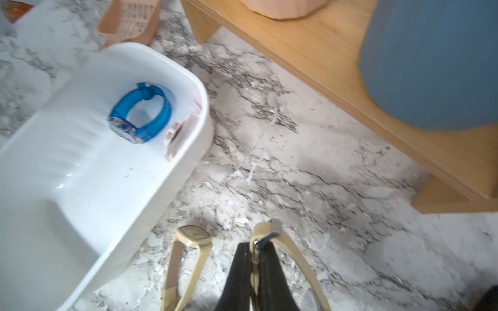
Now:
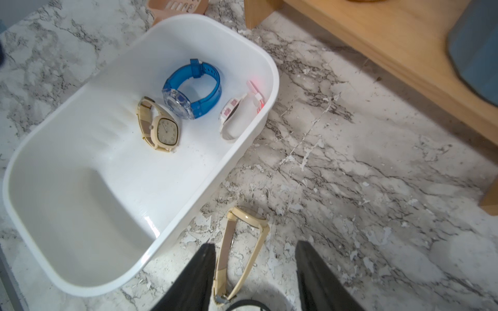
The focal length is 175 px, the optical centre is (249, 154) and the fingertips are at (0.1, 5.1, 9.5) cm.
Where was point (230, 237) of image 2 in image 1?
[178, 257]
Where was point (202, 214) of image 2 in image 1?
[154, 235]
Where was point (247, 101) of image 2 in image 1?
[191, 122]
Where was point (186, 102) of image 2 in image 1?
[130, 129]
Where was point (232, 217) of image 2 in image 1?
[177, 238]
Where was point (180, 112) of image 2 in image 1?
[128, 138]
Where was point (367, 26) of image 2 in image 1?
[287, 44]
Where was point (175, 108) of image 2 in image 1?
[122, 134]
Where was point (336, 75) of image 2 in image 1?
[282, 85]
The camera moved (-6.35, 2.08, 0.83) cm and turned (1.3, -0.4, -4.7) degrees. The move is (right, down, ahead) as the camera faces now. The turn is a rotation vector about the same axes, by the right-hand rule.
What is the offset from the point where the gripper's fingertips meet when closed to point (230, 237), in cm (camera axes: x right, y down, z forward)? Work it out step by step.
Match in image 1: (178, 257)
Lens distortion: small
Without the rotation = (178, 257) rotated by (-1.3, 0.4, 4.7) degrees = (170, 256)
Parallax in x = 170 − 230 = -60 px
Pixels from centre = 170 − 249 = -79 px
Depth = (focal length × move right − pixels from centre × move ahead) ÷ parallax = (175 × (-6.35) − (-79) × 0.83) ÷ (-60) = (-1111.25 − (-65.57)) ÷ (-60) = -1045.68 ÷ (-60) = 17.4 cm
Right of the camera ≈ -1.9 cm
Down from the camera ≈ 7.7 cm
From the fingertips = (right, down, depth) − fingertips = (-1.9, 7.7, 17.4) − (0.1, 5.1, 9.5) = (-2.0, 2.6, 7.9) cm
Is that point where the fingertips would close? no
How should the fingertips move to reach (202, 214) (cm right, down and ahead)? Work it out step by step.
Match in image 1: (154, 235)
Lens distortion: small
Without the rotation = (154, 235) rotated by (-1.3, 0.4, 4.7) degrees = (148, 231)
Parallax in x = 148 − 202 = -54 px
Pixels from centre = 148 − 249 = -101 px
Depth = (focal length × move right − pixels from centre × move ahead) ÷ parallax = (175 × (-6.35) − (-101) × 0.83) ÷ (-54) = (-1111.25 − (-83.83)) ÷ (-54) = -1027.42 ÷ (-54) = 19.0 cm
Right of the camera ≈ -5.2 cm
Down from the camera ≈ 6.2 cm
From the fingertips = (right, down, depth) − fingertips = (-5.2, 6.2, 19.0) − (0.1, 5.1, 9.5) = (-5.3, 1.1, 9.5) cm
Is that point where the fingertips would close? no
